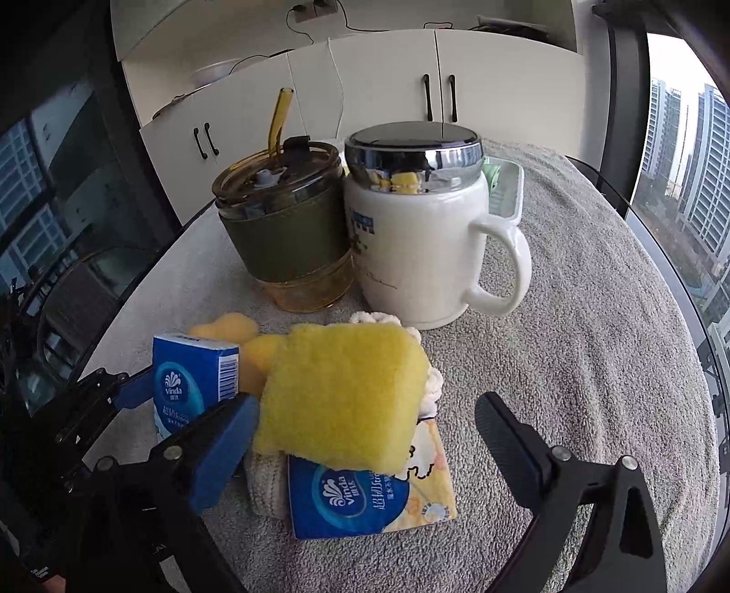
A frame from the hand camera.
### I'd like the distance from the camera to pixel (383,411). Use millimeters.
96 millimeters

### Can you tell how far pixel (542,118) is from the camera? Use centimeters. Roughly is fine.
46 centimeters

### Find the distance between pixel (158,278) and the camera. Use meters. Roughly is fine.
0.30 meters

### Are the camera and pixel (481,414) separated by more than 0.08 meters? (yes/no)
Yes

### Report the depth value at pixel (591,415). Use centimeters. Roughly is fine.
12 centimeters

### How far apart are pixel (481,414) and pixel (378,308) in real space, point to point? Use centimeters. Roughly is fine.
10 centimeters

